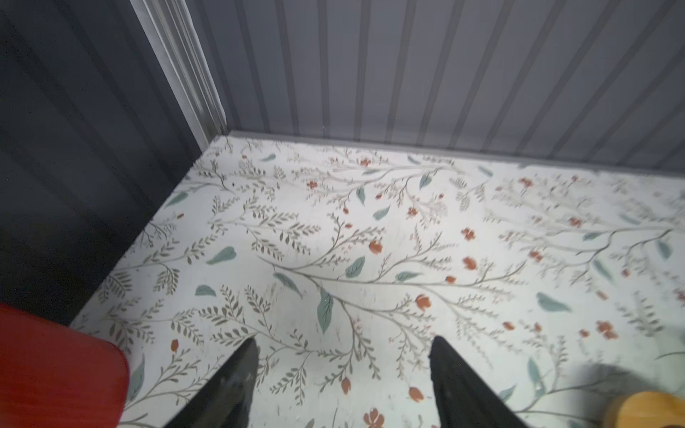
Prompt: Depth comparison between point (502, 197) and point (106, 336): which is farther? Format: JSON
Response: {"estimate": "point (502, 197)"}

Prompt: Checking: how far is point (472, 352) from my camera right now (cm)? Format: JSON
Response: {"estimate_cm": 21.5}

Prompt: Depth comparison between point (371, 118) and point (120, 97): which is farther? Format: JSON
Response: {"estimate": "point (371, 118)"}

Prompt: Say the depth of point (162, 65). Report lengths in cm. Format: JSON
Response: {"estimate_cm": 34.1}

